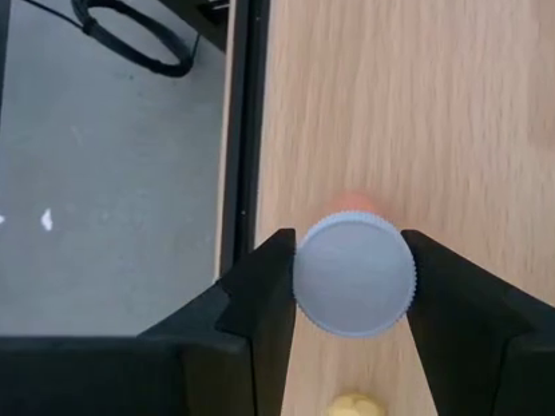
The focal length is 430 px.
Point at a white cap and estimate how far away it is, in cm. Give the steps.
Position in the image: (355, 274)
Edges: (309, 229), (399, 319)
Apparent span = sqrt((399 - 309)^2 + (319 - 229)^2) = 127 px
Physical span ≈ 2.6 cm
Depth = focal length * physical span / apparent span = 430 * 2.6 / 127 = 8.8 cm
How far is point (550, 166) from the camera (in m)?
0.138
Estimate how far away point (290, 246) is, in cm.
9.4
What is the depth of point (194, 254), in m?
1.101
